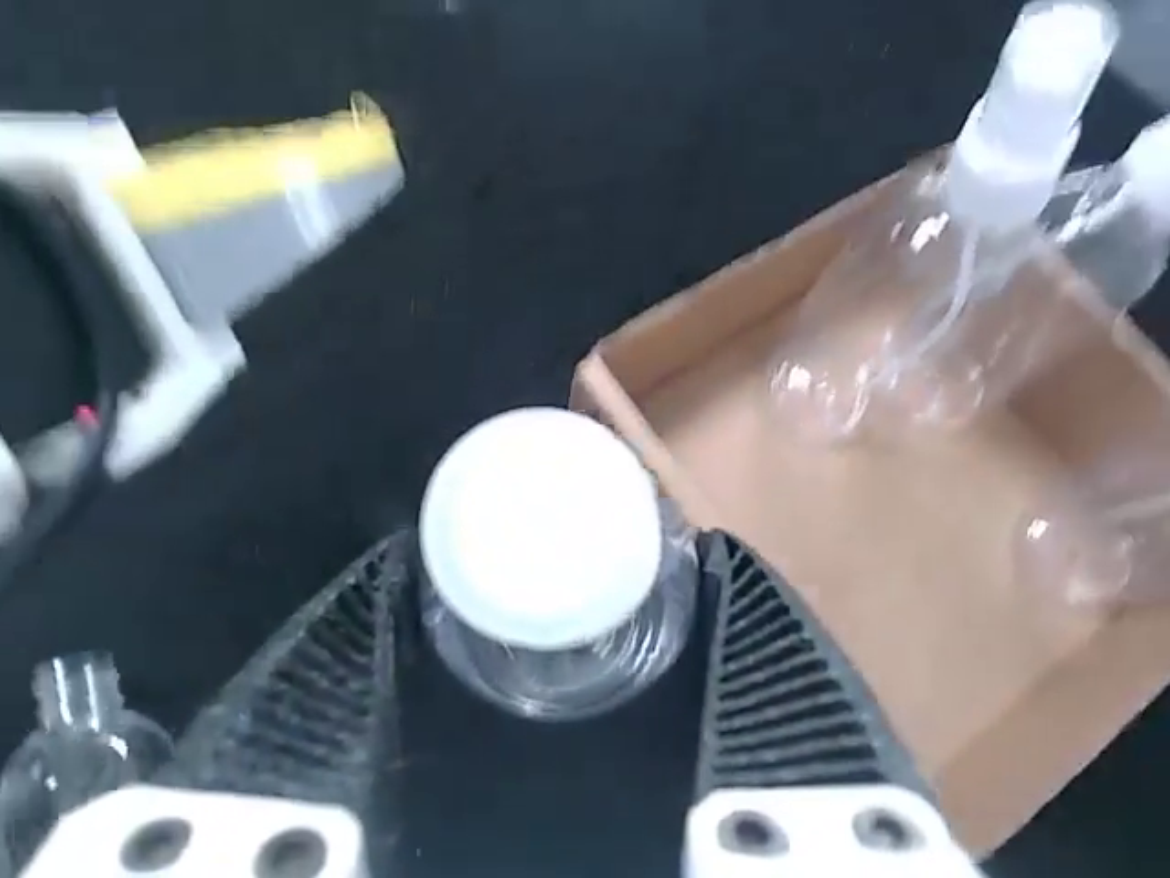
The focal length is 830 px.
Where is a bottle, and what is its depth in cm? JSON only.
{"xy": [558, 562], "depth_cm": 10.1}
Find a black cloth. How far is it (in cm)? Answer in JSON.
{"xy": [604, 147], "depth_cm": 31.0}
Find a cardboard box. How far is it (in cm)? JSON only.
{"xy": [1006, 685], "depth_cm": 24.9}
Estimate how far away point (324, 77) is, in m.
0.312
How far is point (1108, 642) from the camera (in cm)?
23.2
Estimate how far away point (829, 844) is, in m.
0.076
